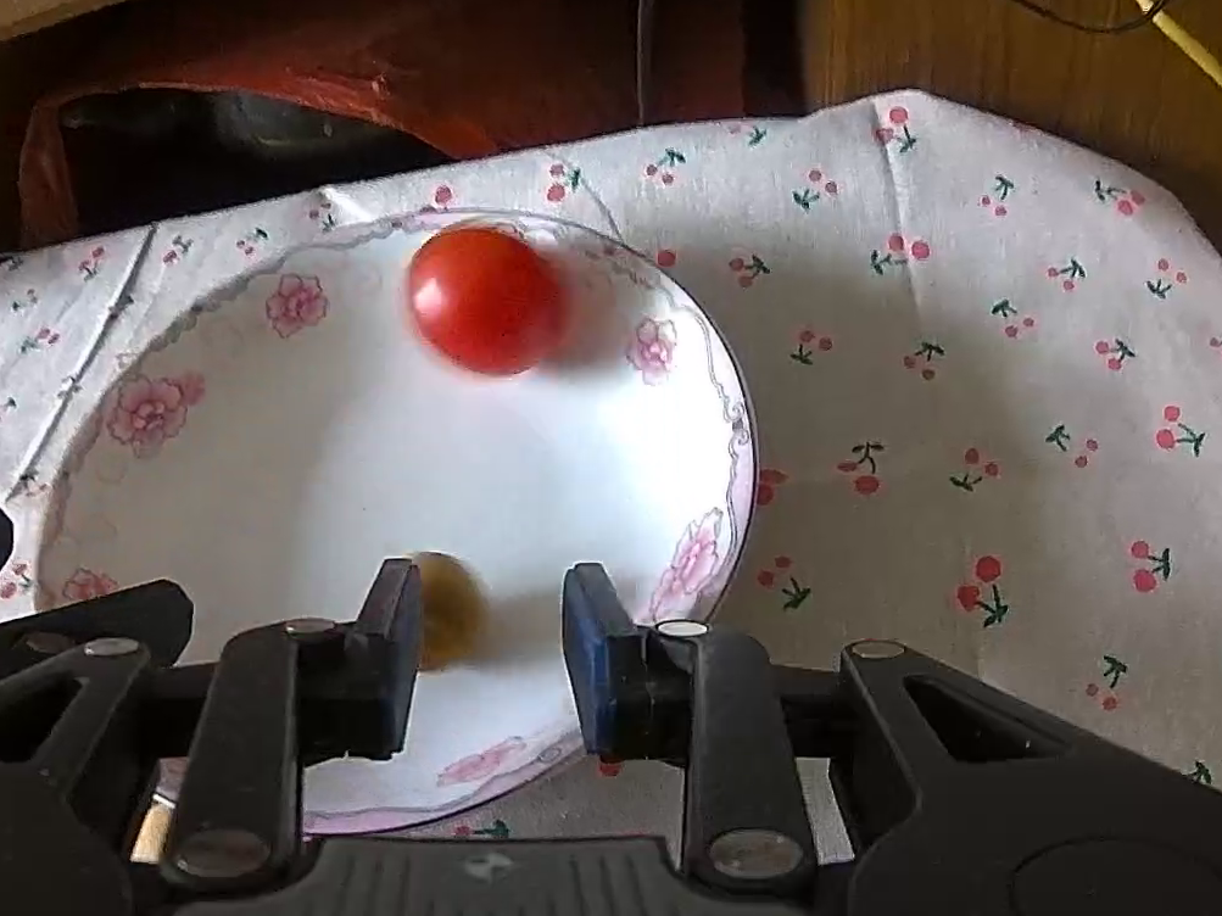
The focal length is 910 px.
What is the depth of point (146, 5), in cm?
41.3
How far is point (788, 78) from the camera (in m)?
0.401
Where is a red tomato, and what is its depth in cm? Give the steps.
Location: (490, 305)
Edge pixels: (421, 247), (551, 352)
Apparent size = sqrt((551 - 421)**2 + (352 - 247)**2) = 167 px
Real size ~ 4.4 cm
Distance = focal length * real size / apparent size = 910 * 4.4 / 167 = 24.0 cm
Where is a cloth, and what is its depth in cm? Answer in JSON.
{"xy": [1031, 459], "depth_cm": 20.1}
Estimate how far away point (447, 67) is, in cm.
35.0
